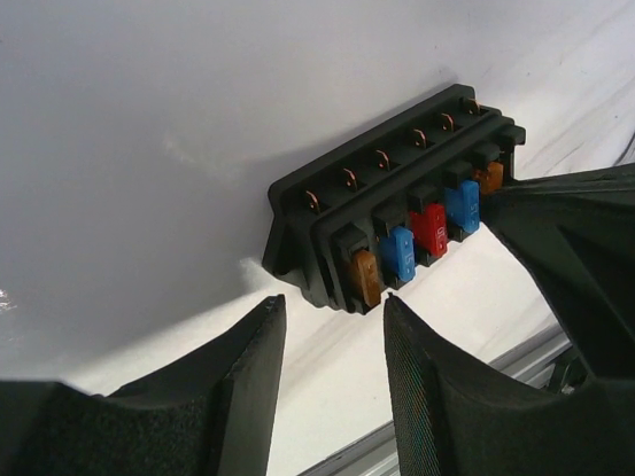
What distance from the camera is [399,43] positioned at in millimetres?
157

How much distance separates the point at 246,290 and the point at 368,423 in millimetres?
126

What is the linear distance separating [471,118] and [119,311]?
0.452 ft

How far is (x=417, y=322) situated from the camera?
0.374ft

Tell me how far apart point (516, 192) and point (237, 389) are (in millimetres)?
110

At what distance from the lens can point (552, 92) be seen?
22.3cm

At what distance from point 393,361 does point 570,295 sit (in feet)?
0.208

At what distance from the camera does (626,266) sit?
11.4cm

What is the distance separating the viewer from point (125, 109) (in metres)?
0.116

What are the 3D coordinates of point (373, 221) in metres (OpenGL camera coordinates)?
(0.018, 0.005, -0.142)

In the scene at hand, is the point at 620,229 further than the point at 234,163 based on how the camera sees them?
No

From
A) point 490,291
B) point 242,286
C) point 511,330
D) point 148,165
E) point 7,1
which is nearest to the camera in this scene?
point 7,1

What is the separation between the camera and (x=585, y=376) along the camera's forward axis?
401 mm

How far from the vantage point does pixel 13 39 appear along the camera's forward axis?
99 mm

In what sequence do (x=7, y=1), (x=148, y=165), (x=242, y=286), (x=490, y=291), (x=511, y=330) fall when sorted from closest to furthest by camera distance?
1. (x=7, y=1)
2. (x=148, y=165)
3. (x=242, y=286)
4. (x=490, y=291)
5. (x=511, y=330)

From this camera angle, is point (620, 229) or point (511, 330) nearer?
point (620, 229)

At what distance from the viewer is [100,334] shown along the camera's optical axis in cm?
13.5

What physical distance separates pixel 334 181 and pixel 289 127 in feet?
0.074

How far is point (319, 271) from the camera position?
14.7 centimetres

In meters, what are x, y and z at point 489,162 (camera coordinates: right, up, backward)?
(0.061, 0.027, -0.158)

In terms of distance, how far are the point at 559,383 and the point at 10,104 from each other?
1.385 ft

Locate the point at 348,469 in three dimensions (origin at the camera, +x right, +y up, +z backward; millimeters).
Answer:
(17, -129, -246)

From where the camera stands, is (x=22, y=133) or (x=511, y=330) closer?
(x=22, y=133)
